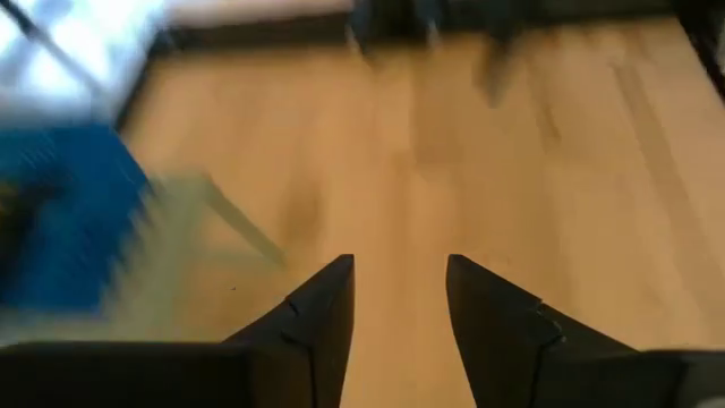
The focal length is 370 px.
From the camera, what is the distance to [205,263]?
1.267ft

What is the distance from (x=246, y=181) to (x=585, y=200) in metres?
0.36

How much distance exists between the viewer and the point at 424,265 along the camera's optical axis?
35.0 centimetres

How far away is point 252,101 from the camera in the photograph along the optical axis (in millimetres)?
494

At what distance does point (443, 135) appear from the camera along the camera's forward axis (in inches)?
16.55

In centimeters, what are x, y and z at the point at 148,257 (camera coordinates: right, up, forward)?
(-13.0, -3.0, 21.9)

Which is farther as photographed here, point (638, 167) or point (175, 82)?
point (175, 82)

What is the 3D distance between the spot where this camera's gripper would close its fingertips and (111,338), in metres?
0.18

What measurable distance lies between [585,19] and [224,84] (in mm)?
495

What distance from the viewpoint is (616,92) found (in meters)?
0.41

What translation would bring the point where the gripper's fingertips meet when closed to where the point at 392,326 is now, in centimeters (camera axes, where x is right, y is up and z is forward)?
(1.4, -8.8, 21.8)

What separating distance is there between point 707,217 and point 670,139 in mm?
90

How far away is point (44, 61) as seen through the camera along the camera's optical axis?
60.9cm

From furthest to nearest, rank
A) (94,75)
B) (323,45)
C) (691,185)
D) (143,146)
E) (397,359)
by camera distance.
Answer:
(94,75) → (323,45) → (143,146) → (691,185) → (397,359)

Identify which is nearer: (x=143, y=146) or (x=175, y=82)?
(x=143, y=146)

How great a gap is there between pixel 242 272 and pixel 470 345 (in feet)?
1.07

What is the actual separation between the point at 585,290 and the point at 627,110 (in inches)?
8.68

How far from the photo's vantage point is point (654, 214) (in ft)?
1.12

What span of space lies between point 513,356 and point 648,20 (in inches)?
22.74

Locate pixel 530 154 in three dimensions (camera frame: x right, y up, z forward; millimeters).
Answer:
(177, 57, 392)

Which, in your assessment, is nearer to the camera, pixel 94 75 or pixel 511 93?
pixel 511 93

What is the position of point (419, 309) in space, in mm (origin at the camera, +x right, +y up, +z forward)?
(49, -92, 331)

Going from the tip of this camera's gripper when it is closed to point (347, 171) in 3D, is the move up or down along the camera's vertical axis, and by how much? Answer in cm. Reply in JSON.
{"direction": "up", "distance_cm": 6.0}

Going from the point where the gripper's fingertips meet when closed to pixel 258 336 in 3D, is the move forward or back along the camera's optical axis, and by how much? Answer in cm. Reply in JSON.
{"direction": "back", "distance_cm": 4.9}

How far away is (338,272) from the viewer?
0.296ft

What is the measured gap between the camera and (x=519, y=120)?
1.362ft

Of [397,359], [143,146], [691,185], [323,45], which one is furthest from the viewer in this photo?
[323,45]
